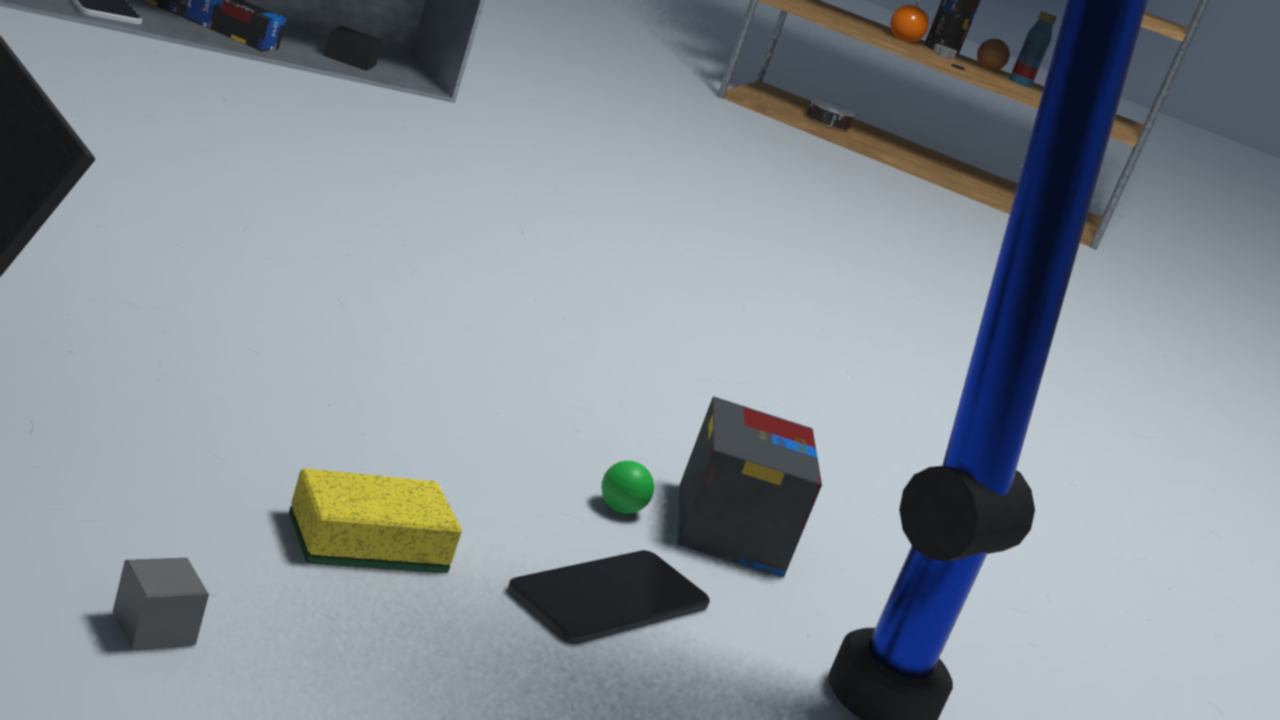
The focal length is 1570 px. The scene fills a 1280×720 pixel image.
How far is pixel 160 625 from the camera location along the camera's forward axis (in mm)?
842

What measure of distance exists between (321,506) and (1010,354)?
43.2cm

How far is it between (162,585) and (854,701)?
1.452ft

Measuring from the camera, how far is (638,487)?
1.16m

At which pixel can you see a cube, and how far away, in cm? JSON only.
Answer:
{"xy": [160, 603], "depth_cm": 83.5}

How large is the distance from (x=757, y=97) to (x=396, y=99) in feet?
3.23

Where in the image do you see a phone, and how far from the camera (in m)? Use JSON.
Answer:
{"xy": [607, 595], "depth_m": 1.043}

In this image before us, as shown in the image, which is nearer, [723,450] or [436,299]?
[723,450]

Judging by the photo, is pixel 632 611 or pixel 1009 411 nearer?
pixel 1009 411

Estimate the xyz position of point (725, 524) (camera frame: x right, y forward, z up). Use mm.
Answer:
(63, 1154, -121)

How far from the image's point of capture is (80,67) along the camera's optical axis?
1759 mm

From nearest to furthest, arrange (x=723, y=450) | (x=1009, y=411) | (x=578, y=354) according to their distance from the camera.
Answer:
(x=1009, y=411)
(x=723, y=450)
(x=578, y=354)

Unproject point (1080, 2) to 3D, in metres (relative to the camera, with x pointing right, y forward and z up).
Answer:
(0.255, 0.911, 0.207)

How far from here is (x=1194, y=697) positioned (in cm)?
121.0

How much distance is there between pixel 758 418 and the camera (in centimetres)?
121.8

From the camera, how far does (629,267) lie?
1.74m

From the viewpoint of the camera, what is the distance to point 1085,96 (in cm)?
91.4

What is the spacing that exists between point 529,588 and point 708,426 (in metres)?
0.24

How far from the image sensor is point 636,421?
4.429ft
